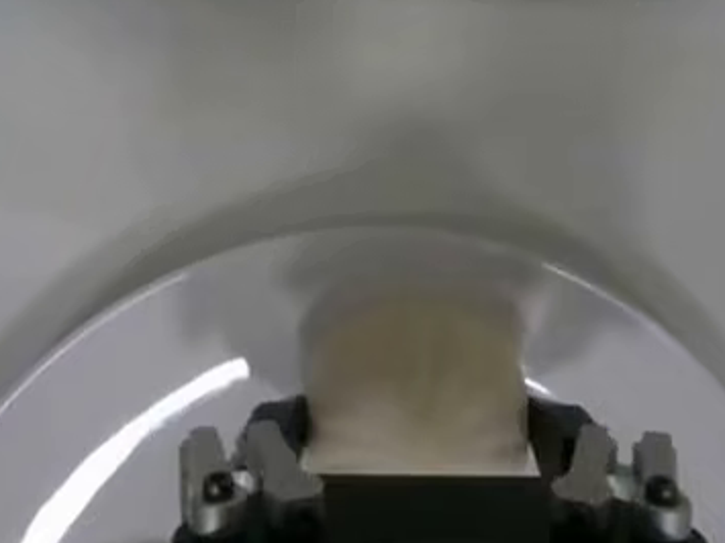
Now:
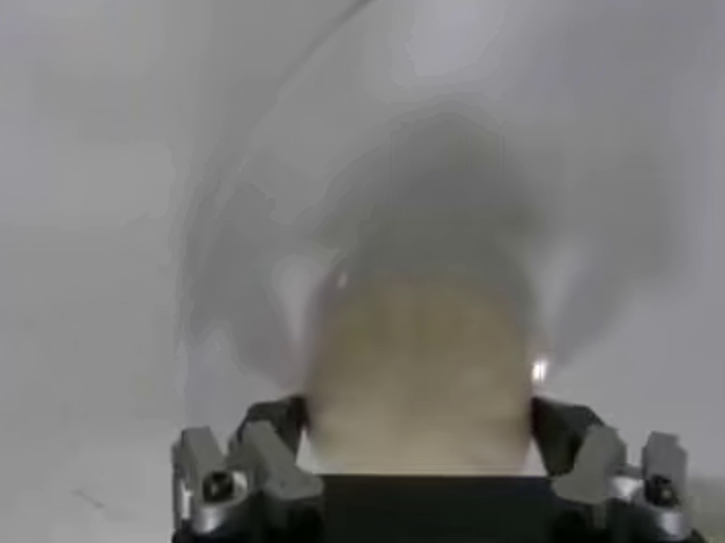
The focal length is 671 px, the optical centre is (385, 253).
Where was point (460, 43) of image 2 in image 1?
[187, 354]
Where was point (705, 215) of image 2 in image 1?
hidden
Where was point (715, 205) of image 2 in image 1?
hidden
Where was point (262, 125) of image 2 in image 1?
out of view
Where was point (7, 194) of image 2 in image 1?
out of view
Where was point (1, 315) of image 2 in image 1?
out of view
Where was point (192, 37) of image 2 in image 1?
out of view
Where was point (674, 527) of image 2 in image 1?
on the gripper
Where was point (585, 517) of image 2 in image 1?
on the gripper
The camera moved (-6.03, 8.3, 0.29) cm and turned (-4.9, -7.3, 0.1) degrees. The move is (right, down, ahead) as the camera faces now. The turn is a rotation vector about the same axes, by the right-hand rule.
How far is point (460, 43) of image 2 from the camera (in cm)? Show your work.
Same point in image 1: (187, 354)
Lens distortion: small
Corrected for the turn = (187, 354) rotated by (4.9, 7.3, -0.1) degrees = (279, 294)
Disparity in y = 294 - 43 = 251 px
Pixels from centre = 294 - 253 = 41 px
Depth = (focal length × move down - pixels from centre × move ahead) / disparity = (671 × 8.3 - 41 × 0.29) / 251 = (5569.3 - 11.89) / 251 = 5557.41 / 251 = 22.1 cm
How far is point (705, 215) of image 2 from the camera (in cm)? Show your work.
Same point in image 1: hidden, so can't triangulate
Estimated depth ≈ 23.7 cm
